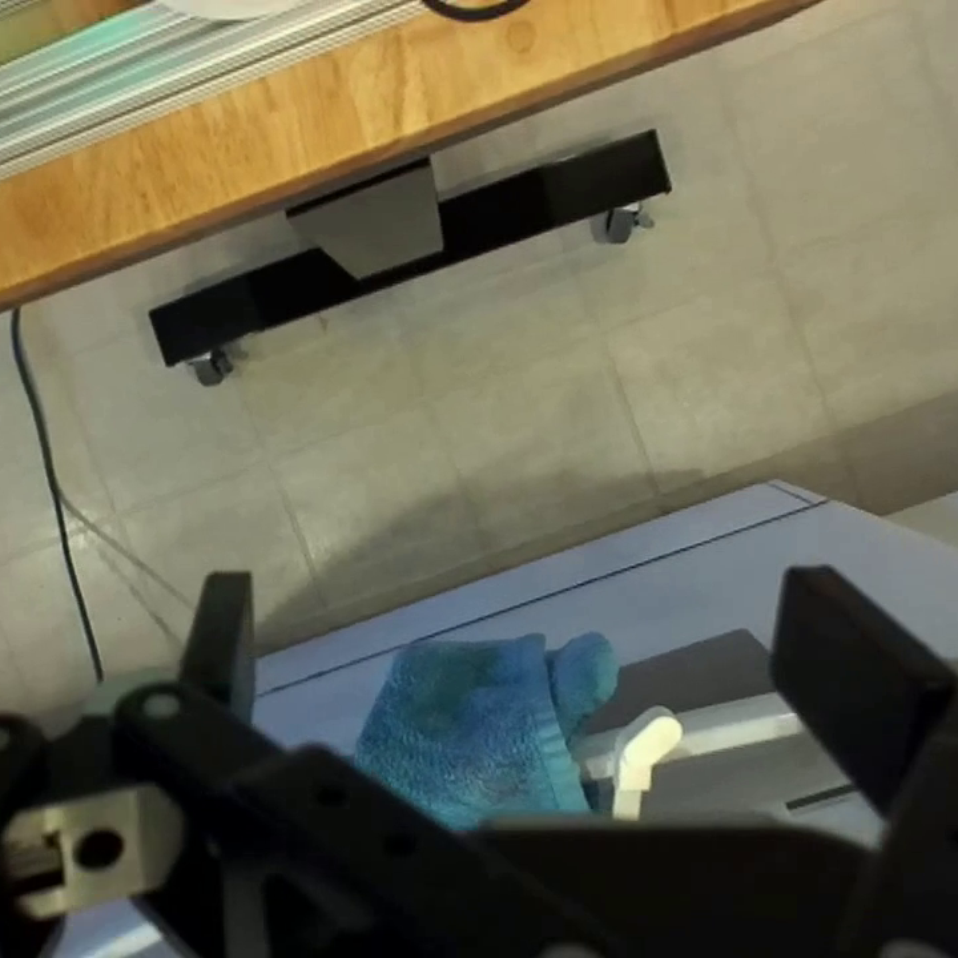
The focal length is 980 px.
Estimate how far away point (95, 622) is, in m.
1.364
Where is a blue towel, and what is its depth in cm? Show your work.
Position in the image: (484, 703)
Edge pixels: (357, 742), (580, 725)
Span in the image = √((580 - 357)² + (742 - 725)²) = 224 px
Physical span ≈ 12.3 cm
Distance from the camera = focal length × physical span / span in the image = 980 × 12.3 / 224 = 53.8 cm
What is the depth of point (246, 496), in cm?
129.9
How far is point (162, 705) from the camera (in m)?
0.115
